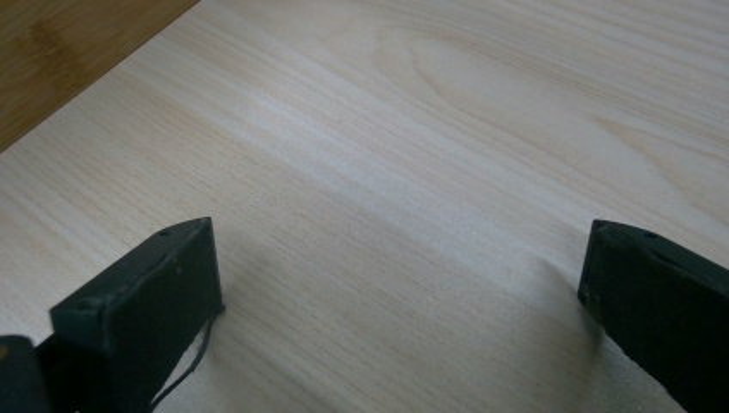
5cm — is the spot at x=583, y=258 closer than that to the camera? no
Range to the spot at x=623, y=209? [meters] around 0.109m
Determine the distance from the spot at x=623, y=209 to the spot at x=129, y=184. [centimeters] around 14.9cm
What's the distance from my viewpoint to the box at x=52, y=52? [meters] around 0.123m
